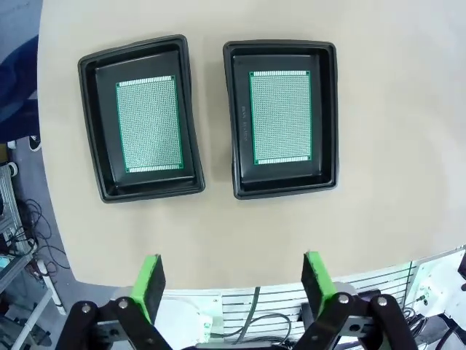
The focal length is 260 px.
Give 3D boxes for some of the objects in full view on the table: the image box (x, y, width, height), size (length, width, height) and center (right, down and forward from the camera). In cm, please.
1. black plastic tray: [78, 35, 127, 168], [19.1, 13.9, 3.0], [-11.3, -6.6, 30.5] cm
2. black plastic tray: [224, 40, 114, 159], [19.2, 13.8, 3.1], [6.4, -7.0, 31.6] cm

